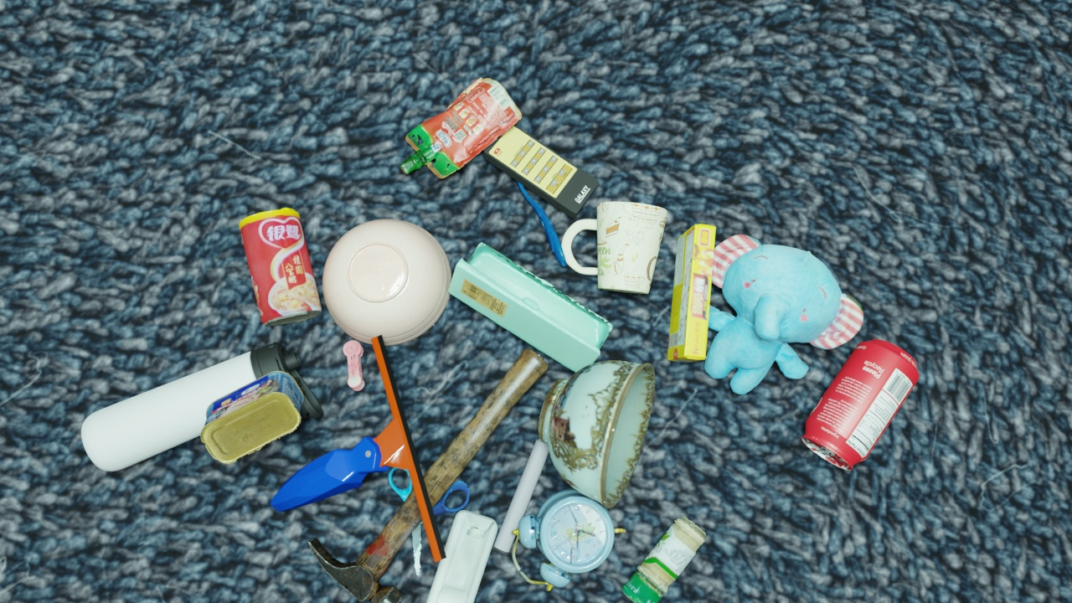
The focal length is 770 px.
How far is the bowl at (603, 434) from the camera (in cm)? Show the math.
Opposite edges: (607, 360), (607, 508)
Physical size ≈ 16.0 cm
Apparent size = 508 − 360 = 148 px
Depth = focal length × physical size / apparent size = 770 × 16.0 / 148 = 83.2 cm
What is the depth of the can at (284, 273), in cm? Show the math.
Opposite edges: (266, 211), (293, 322)
Physical size ≈ 12.9 cm
Apparent size = √((293 − 266)² + (322 − 211)²) = 114 px
Depth = focal length × physical size / apparent size = 770 × 12.9 / 114 = 87.1 cm
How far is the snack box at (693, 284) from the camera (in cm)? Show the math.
Opposite edges: (698, 224), (685, 360)
Physical size ≈ 15.8 cm
Apparent size = √((698 − 685)² + (360 − 224)²) = 137 px
Depth = focal length × physical size / apparent size = 770 × 15.8 / 137 = 88.8 cm
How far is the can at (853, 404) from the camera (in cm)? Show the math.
Opposite edges: (897, 346), (822, 458)
Physical size ≈ 15.4 cm
Apparent size = √((897 − 822)² + (458 − 346)²) = 135 px
Depth = focal length × physical size / apparent size = 770 × 15.4 / 135 = 87.8 cm
